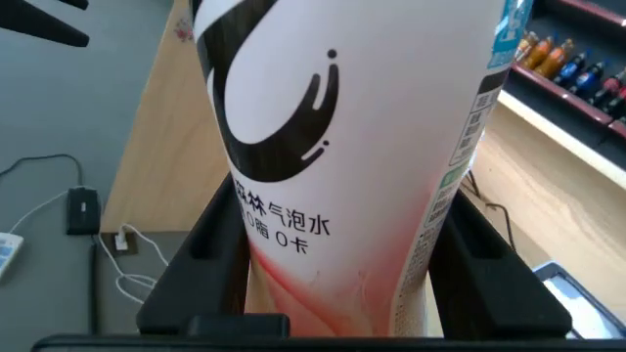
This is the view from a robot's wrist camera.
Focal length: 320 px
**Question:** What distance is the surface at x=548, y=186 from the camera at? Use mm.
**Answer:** 586 mm.

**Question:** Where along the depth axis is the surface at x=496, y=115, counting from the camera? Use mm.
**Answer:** 656 mm.

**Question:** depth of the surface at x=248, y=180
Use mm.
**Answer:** 73 mm.

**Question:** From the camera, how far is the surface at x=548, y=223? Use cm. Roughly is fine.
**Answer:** 58 cm.

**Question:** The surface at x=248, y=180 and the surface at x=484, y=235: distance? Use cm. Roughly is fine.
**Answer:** 6 cm.

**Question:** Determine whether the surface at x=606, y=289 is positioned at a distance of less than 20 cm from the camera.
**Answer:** No.

